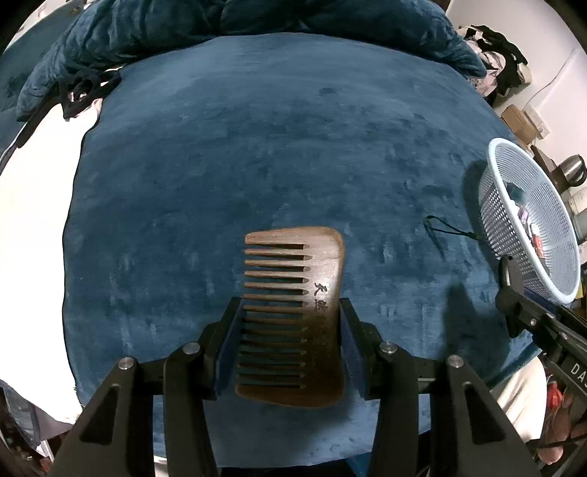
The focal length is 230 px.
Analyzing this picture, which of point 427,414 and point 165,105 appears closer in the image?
point 427,414

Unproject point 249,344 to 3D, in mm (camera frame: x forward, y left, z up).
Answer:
(104, 22, -51)

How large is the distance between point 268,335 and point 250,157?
0.202 meters

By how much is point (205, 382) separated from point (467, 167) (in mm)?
407

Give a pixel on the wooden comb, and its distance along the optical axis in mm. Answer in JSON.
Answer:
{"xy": [294, 314], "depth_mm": 109}

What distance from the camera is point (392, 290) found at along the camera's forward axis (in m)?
0.194

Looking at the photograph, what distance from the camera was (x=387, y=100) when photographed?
0.334 metres

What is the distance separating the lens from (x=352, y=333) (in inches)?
3.36

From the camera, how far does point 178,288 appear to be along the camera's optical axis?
0.182 metres

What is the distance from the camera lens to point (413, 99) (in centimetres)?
35.5

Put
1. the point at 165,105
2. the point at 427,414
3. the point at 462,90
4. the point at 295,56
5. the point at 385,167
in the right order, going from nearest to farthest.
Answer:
1. the point at 427,414
2. the point at 385,167
3. the point at 165,105
4. the point at 295,56
5. the point at 462,90

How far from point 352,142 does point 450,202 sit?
147 mm

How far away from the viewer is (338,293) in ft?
0.368

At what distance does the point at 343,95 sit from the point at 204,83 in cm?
24.0

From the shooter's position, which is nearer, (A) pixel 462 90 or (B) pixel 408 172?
(B) pixel 408 172

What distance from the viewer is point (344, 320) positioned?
9.9 centimetres

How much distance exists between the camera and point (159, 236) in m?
0.201

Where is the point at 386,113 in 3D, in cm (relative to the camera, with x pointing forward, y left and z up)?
(31.3, -14.7, 20.0)
